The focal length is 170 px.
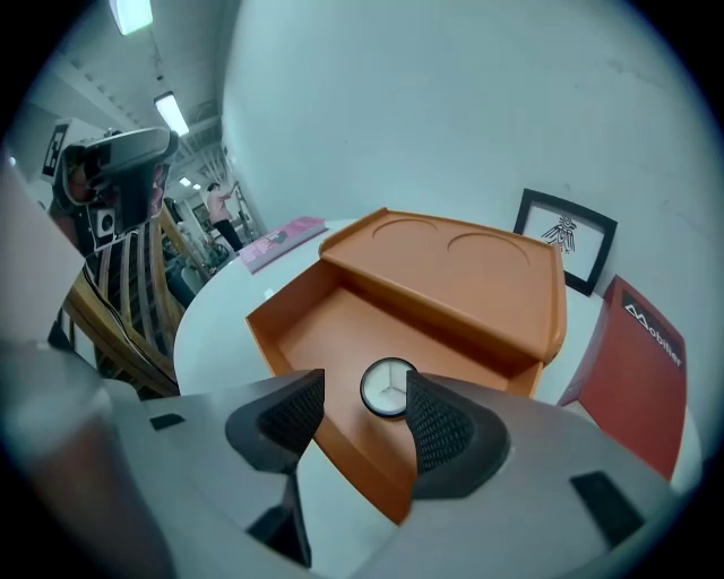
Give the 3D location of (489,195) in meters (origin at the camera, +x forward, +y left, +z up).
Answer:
(0.234, -0.219, 0.162)

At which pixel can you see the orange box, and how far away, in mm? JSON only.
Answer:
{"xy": [453, 283], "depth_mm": 131}

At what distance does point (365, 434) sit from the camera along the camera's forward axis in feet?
0.38

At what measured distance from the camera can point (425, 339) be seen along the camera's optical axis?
162 millimetres

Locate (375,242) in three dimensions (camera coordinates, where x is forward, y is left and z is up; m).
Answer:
(0.206, -0.015, 0.057)

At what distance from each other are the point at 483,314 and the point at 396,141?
1.289 ft

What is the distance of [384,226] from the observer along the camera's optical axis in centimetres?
23.4

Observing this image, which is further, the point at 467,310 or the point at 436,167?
the point at 436,167

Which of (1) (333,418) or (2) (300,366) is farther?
(2) (300,366)

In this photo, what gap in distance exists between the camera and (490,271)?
12.9 cm

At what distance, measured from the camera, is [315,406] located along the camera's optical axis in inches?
3.34

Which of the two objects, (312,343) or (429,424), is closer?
(429,424)

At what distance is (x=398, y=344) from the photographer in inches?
6.60

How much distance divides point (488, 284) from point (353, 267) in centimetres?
12.7

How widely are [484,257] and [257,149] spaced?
1.61 metres

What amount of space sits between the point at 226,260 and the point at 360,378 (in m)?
3.87

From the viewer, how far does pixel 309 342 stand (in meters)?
0.20

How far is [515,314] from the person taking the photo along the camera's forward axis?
0.10 m
